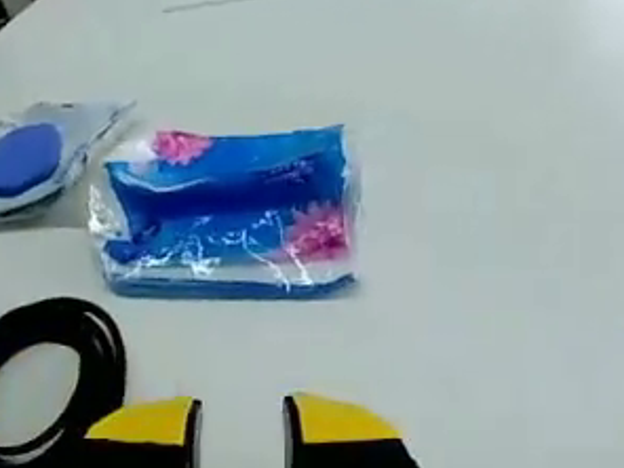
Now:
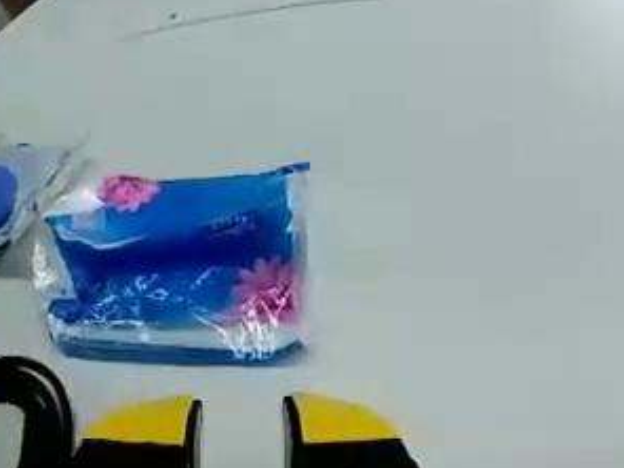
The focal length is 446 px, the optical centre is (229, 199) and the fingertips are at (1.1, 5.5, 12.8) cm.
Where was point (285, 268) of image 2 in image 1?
[338, 211]
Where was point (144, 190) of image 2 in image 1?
[194, 146]
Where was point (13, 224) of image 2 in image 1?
[64, 174]
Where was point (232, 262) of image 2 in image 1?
[287, 205]
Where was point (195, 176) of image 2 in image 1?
[245, 133]
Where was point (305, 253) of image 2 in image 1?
[358, 197]
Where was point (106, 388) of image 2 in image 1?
[157, 326]
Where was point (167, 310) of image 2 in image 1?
[222, 249]
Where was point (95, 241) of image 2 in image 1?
[155, 185]
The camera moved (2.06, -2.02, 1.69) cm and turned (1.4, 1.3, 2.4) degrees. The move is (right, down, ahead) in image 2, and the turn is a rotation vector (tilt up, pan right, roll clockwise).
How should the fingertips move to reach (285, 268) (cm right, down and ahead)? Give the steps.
Match in image 1: (338, 211)
Lens distortion: small
Corrected for the turn = (338, 211) rotated by (-1.4, -1.3, -2.4) degrees = (328, 217)
Disparity in y = 217 - 268 = -51 px
Pixels from centre = 217 - 199 = 18 px
Depth = (focal length · move down - pixels from centre · move ahead) / disparity = (446 · (-2.02) - 18 · 1.69) / (-51) = (-900.92 - 30.42) / (-51) = -931.34 / (-51) = 18.3 cm
Right of the camera = (x - centre x) · depth / focal length = (285 - 229) · 18.3 / 446 = 2.3 cm
Down from the camera = (y - centre y) · depth / focal length = (268 - 199) · 18.3 / 446 = 2.8 cm
Offset = (right, down, depth) - fingertips = (2.3, 2.8, 18.3) - (1.1, 5.5, 12.8) = (1.2, -2.7, 5.5) cm
Between the fingers? no
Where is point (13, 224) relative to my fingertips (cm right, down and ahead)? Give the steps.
Match in image 1: (64, 174)
Lens distortion: too large to triangulate
Estimated depth ≈ 25.5 cm
Right of the camera ≈ -13.4 cm
Down from the camera ≈ 1.6 cm
Offset = (right, down, depth) - fingertips = (-13.4, 1.6, 25.5) - (1.1, 5.5, 12.8) = (-14.5, -3.9, 12.7) cm
Between the fingers? no
